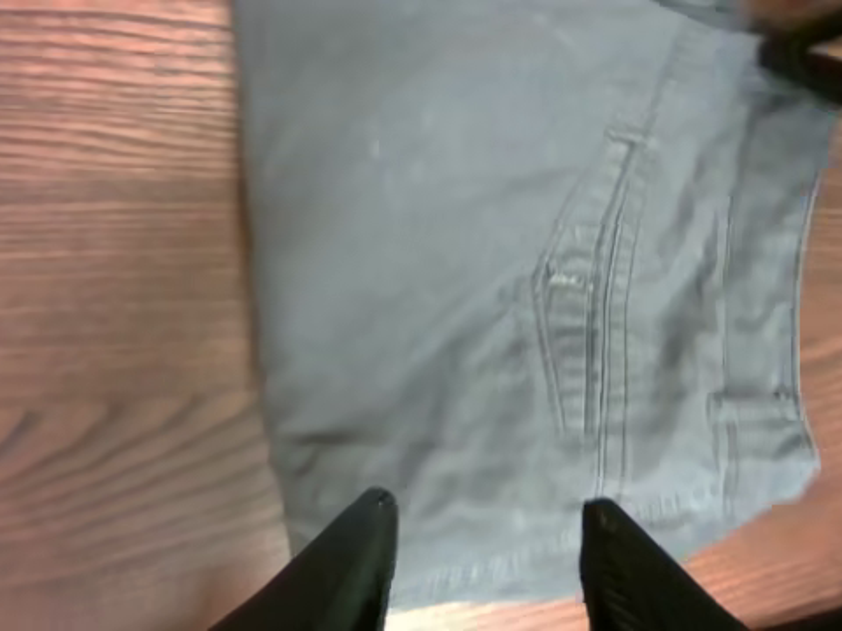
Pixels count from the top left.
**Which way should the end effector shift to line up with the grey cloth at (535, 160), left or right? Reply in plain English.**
In this image, the grey cloth at (535, 160) sits on the gripper's right.

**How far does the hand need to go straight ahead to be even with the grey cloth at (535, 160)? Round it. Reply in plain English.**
The gripper's remaining advance to be level with the grey cloth at (535, 160) is 8 in.

